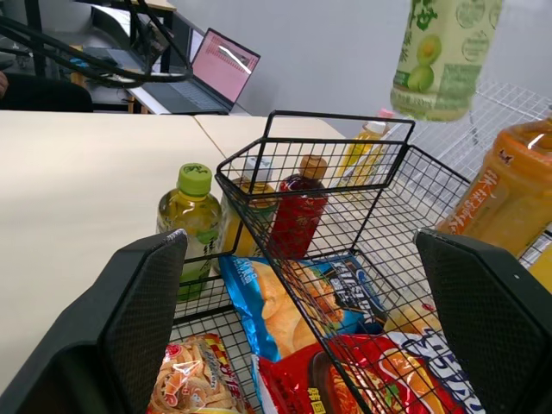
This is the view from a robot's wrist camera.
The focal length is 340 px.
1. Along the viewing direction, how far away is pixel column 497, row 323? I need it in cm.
around 6.8 cm
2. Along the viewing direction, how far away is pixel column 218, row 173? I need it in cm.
around 25.2 cm
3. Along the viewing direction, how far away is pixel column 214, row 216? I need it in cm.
around 31.4 cm
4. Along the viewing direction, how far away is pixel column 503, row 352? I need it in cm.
around 6.6 cm
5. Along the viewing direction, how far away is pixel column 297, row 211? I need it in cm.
around 37.8 cm
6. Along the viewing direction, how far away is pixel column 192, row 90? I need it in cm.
around 127.7 cm
